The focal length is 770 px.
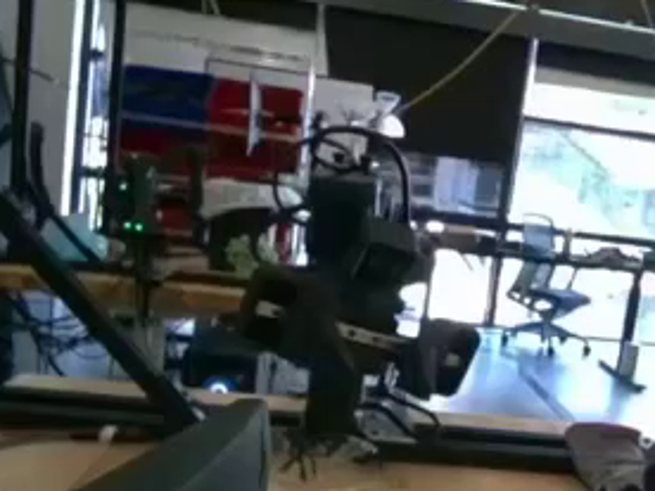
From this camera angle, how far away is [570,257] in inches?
152.44

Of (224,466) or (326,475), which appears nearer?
(224,466)

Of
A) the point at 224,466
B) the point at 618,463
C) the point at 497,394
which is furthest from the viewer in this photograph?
the point at 497,394

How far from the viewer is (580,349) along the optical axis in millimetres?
3940

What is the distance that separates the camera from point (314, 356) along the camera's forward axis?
59.6 centimetres

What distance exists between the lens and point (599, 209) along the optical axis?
417.2 cm

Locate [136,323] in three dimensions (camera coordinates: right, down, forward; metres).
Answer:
(-0.425, 0.182, 1.830)

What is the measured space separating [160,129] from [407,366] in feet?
8.927

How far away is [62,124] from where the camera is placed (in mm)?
3485

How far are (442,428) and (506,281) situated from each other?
326.9cm

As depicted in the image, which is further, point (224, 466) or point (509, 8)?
point (509, 8)

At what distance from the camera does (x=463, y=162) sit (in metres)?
4.040

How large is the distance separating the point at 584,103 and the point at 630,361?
57.93 inches

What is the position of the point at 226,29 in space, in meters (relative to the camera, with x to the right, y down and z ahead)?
(-0.492, -1.105, 4.144)

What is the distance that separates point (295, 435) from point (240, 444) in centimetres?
66.9

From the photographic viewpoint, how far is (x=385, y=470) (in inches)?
28.59

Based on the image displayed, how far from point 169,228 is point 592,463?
1.548 metres

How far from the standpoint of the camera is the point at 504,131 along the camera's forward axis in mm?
4035

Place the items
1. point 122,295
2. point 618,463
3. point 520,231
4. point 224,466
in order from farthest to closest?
point 520,231
point 122,295
point 618,463
point 224,466

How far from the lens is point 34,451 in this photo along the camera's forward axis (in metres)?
0.704

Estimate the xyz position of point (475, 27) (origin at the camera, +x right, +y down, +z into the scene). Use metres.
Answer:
(0.821, -1.187, 4.169)

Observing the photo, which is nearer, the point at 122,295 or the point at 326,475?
the point at 326,475

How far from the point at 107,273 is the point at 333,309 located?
4.362ft
